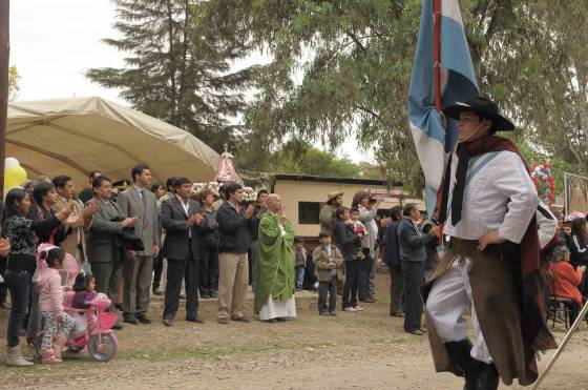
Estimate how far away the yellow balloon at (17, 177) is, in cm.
1003.1
